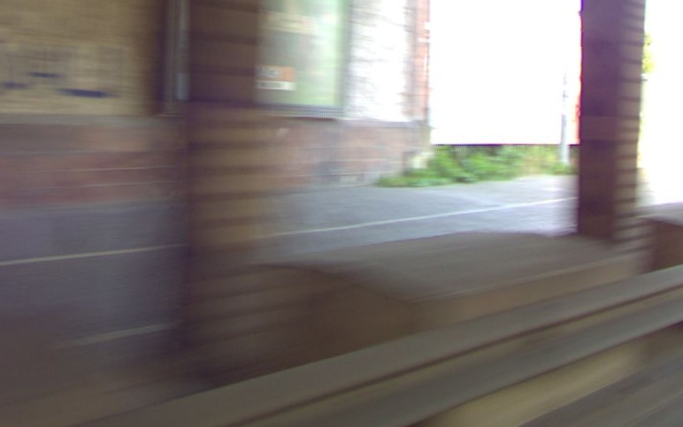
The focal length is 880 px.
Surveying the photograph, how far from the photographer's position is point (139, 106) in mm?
10602

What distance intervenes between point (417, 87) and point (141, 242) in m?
8.57

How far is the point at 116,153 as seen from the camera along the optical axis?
33.5ft

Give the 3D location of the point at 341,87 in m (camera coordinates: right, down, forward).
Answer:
(-0.01, -1.84, 13.49)

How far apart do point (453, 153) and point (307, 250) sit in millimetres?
8975

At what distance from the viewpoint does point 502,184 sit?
15.1m

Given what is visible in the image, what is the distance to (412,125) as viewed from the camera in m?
15.1

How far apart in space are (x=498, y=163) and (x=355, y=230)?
799 centimetres

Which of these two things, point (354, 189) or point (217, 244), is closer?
point (217, 244)

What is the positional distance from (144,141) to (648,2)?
6406mm

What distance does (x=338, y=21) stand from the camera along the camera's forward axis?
523 inches

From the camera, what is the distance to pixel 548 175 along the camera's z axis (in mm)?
16738

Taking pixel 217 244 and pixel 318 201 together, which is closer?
pixel 217 244

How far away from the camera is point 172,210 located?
9833 mm

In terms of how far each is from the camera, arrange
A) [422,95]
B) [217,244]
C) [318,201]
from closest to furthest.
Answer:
[217,244] → [318,201] → [422,95]

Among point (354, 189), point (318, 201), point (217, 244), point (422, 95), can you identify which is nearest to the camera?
point (217, 244)

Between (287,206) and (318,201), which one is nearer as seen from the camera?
(287,206)

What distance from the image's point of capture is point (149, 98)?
10674 millimetres

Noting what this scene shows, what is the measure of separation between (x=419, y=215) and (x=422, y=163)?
14.6ft

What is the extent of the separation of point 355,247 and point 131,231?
210 cm

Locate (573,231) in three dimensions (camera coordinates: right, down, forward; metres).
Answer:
(1.41, 0.09, 6.00)

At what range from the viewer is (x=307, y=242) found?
331 inches

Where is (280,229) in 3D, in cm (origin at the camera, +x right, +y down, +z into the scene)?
(-63, 16, 905)
